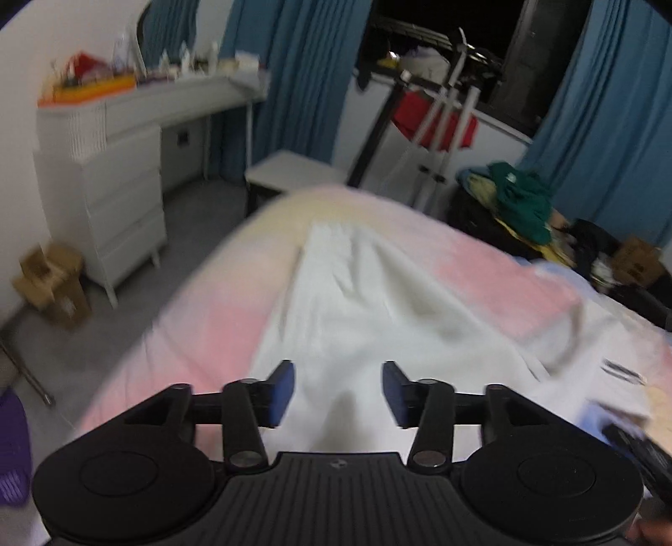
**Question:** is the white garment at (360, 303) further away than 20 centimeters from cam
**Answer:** yes

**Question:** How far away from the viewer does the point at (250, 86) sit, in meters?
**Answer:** 1.318 meters

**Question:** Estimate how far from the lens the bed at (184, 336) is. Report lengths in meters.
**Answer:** 0.334 meters

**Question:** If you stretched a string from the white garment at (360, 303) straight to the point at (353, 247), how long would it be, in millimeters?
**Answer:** 93 millimeters

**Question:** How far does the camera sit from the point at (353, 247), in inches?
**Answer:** 17.3 inches

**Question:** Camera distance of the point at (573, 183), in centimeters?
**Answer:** 144.9 centimeters

